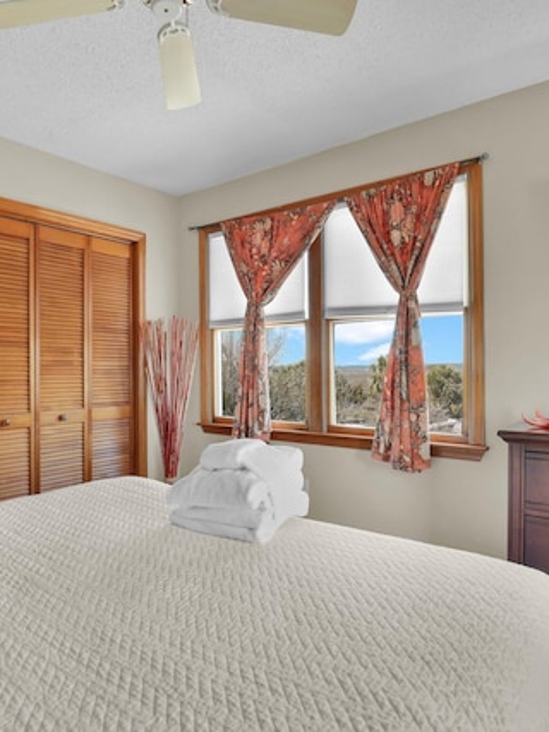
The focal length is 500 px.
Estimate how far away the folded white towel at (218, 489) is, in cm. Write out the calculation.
Opposite edges: (170, 487), (269, 490)
Real size ≈ 31.4 cm
Size in pixels = √((269 - 170)² + (490 - 487)²) = 99 px
Distance from the camera = focal length · real size / size in pixels = 500 · 31.4 / 99 = 158.6 cm
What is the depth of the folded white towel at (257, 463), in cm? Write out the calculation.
Opposite edges: (202, 452), (303, 471)
Real size ≈ 35.4 cm
Size in pixels = √((303 - 202)² + (471 - 452)²) = 103 px
Distance from the camera = focal length · real size / size in pixels = 500 · 35.4 / 103 = 171.8 cm
